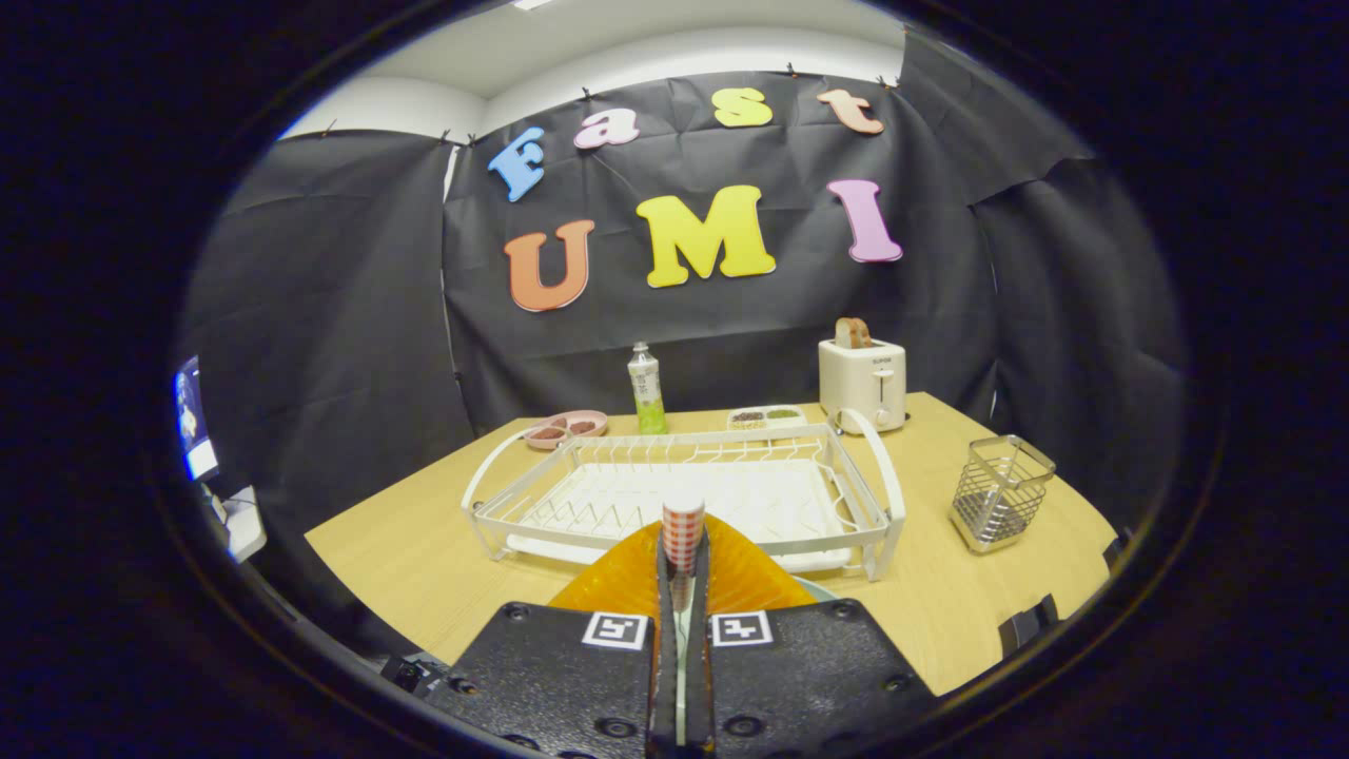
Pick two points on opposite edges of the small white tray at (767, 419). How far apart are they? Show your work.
True span ≈ 16.3 cm
Edges: (728, 420), (803, 413)
Span in the image = √((803 - 728)² + (420 - 413)²) = 75 px
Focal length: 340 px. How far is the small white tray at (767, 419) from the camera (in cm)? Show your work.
Distance from the camera = focal length × true span / span in the image = 340 × 16.3 / 75 = 73.9 cm
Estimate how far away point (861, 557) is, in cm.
23.9
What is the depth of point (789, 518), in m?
0.329
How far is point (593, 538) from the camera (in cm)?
23.8
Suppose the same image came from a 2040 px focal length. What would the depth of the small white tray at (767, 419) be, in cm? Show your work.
Distance from the camera = focal length × true span / span in the image = 2040 × 16.3 / 75 = 443.4 cm
